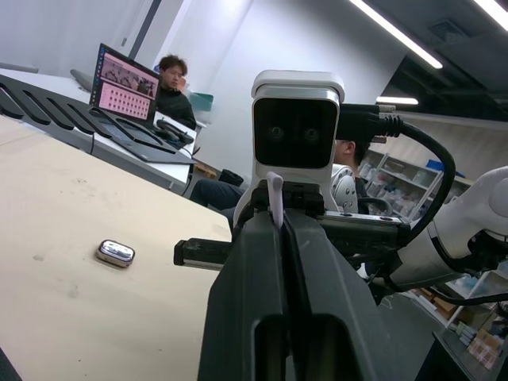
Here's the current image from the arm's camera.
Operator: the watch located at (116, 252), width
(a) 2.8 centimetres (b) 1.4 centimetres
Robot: (a)
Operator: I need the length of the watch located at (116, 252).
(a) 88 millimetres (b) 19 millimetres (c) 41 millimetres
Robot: (c)
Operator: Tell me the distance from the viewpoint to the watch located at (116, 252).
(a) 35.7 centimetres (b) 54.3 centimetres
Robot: (a)
